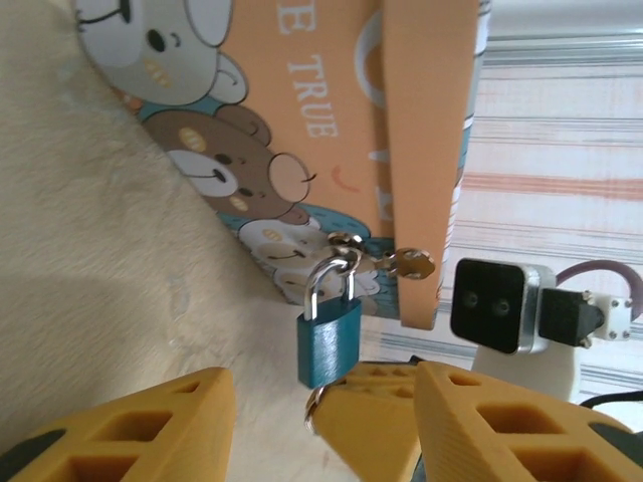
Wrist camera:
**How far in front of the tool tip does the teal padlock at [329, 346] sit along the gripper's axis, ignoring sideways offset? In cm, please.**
2.6

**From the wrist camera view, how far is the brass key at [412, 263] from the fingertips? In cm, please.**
5.1

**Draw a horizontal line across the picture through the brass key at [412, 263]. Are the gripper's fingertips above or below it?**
below

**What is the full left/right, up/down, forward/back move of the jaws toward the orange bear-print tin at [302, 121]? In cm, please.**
0.6 to the left, 5.8 up, 2.0 forward

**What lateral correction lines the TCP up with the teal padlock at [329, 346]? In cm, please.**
0.1 to the right

